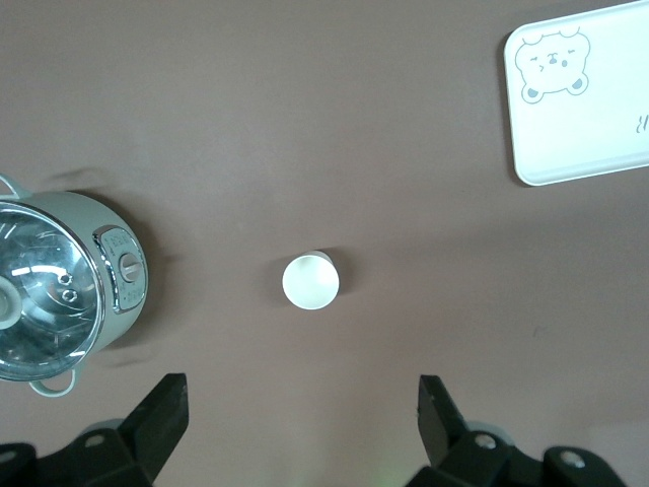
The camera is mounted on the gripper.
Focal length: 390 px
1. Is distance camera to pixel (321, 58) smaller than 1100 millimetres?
Yes.
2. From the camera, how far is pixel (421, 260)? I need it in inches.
About 24.0 inches.
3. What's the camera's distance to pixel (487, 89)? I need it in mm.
About 561 millimetres.
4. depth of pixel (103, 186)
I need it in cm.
About 60.5 centimetres.
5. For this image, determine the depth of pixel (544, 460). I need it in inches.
About 3.9 inches.
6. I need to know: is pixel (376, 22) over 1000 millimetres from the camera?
No.
